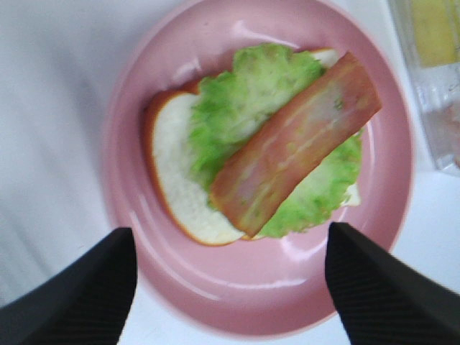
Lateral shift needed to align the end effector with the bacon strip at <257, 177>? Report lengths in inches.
0.7 inches right
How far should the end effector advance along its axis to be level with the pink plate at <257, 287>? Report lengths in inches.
3.5 inches
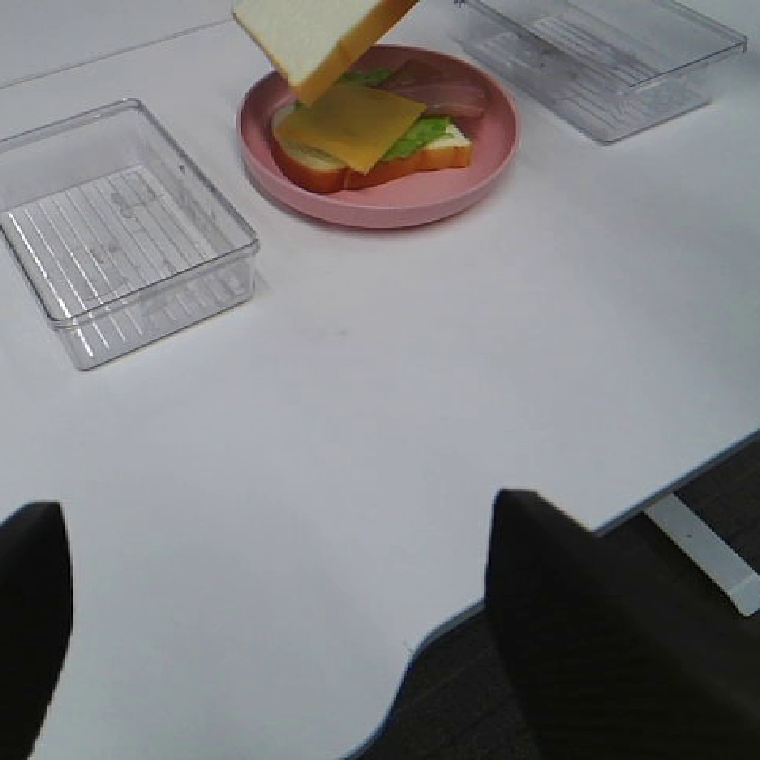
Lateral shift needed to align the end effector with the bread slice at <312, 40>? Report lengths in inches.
1.2 inches right
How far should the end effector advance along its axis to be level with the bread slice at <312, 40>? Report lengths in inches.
16.8 inches
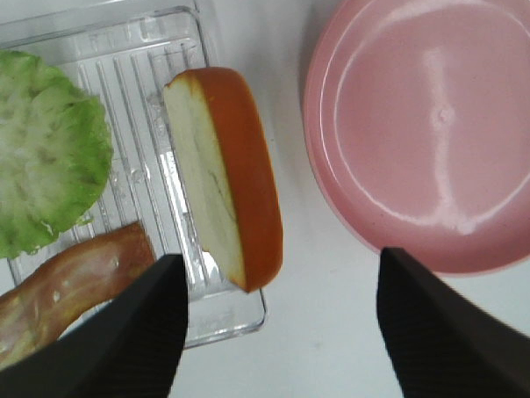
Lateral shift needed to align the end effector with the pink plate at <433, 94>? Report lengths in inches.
4.3 inches right
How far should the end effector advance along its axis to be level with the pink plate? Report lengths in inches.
7.7 inches
